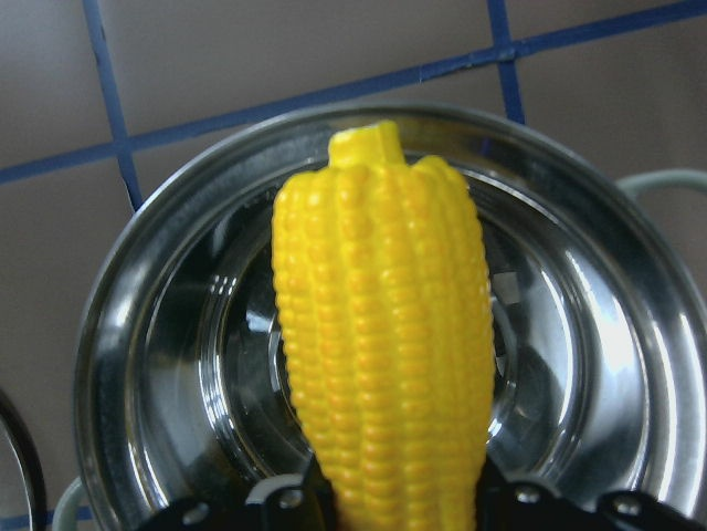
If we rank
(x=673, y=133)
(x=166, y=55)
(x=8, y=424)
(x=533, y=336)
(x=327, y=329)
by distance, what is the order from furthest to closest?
(x=8, y=424)
(x=166, y=55)
(x=673, y=133)
(x=533, y=336)
(x=327, y=329)

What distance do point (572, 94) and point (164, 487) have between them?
0.284 meters

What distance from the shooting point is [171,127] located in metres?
0.315

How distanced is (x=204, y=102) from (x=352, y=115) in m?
0.187

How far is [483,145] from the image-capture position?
158 mm

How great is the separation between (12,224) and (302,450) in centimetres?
23.8

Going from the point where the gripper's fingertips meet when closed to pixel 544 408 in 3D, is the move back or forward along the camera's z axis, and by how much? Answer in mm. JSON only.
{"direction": "forward", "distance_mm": 67}

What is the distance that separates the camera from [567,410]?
0.211 metres

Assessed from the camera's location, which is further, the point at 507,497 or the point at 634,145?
the point at 634,145

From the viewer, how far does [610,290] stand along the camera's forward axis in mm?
171

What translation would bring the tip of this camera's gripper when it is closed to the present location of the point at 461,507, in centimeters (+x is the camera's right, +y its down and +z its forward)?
(1.1, -0.4, -4.7)

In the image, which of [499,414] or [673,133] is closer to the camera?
[499,414]

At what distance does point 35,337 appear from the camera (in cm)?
33.1

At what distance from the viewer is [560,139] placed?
0.961 ft

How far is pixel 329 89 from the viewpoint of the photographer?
11.99 inches

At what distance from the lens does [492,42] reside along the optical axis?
0.292 metres

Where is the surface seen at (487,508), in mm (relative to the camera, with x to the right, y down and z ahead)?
(29, 53, 112)

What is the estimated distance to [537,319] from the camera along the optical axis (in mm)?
223

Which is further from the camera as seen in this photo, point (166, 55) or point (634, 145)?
point (166, 55)

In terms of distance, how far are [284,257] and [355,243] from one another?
0.017 metres

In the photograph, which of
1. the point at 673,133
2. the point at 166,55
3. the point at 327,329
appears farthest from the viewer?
the point at 166,55

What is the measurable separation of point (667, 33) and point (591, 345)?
0.199 m

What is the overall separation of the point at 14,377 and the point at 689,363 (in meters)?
0.373

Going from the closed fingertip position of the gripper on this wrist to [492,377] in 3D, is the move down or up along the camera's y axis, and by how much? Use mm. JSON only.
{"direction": "up", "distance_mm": 32}

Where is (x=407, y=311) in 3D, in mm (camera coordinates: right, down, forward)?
(11, 9, 106)

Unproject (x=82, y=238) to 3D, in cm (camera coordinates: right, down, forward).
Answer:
(-17.1, -1.8, 32.2)

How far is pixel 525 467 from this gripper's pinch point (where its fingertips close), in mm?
100
